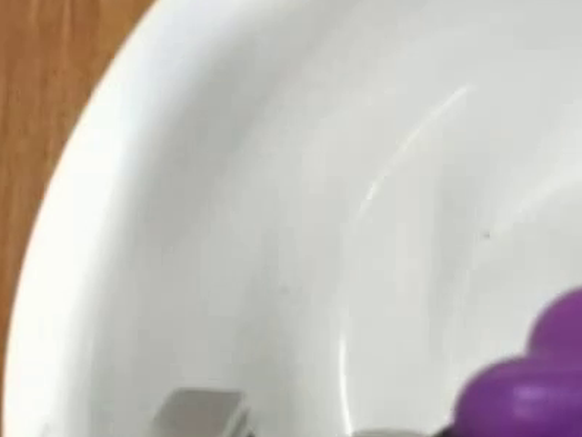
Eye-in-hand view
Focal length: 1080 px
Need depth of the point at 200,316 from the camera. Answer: 17.9 centimeters
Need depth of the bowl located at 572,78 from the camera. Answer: 20.0 centimeters
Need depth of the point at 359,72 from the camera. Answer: 18.6 centimeters
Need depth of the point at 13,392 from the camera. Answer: 15.5 centimeters
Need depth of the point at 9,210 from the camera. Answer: 23.0 centimeters
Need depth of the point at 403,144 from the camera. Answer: 20.6 centimeters
